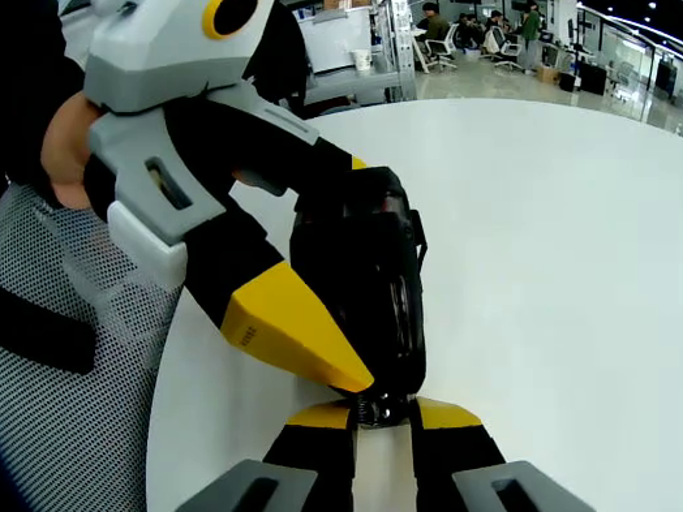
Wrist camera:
* **closer to viewer the point at <336, 113> vs the point at <559, 317>:** The point at <559, 317>
* **the point at <464, 317> z distance from camera:** 136 mm
* **camera-nearest of the point at <235, 332> and the point at <535, 322>:** The point at <235, 332>
* **lens-to-point at <364, 464> distance:** 99 mm
